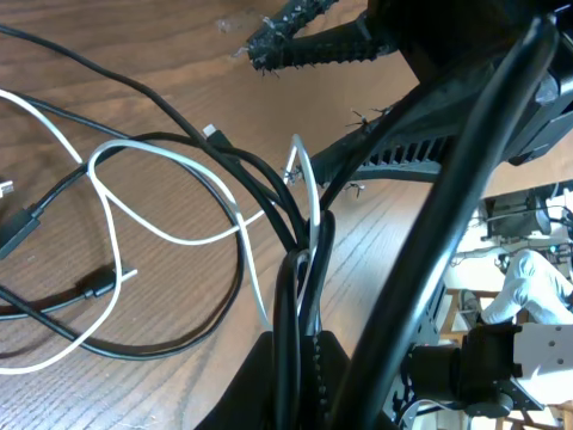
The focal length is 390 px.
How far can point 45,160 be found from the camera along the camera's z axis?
249 millimetres

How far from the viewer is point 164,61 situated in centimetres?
33.1

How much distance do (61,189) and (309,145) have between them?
283 millimetres

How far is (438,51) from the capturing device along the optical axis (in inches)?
6.32

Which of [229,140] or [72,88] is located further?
[229,140]

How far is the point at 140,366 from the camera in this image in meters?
0.268

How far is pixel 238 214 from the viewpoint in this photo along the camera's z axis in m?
0.359

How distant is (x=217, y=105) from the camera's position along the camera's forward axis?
368mm

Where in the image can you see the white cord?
(155, 148)

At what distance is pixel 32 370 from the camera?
22.3 centimetres

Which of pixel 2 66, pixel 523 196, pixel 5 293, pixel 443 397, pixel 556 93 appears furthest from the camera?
pixel 523 196

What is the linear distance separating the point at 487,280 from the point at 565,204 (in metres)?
0.767

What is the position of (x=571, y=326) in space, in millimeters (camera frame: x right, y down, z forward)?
(269, 105, 354)

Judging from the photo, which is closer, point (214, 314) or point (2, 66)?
point (2, 66)

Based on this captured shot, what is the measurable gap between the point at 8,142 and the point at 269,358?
0.239m

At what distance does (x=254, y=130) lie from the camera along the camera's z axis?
1.311 feet

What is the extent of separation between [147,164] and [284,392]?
26.8 centimetres

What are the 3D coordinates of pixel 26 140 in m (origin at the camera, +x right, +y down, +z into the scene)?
(-0.161, -0.046, 0.243)
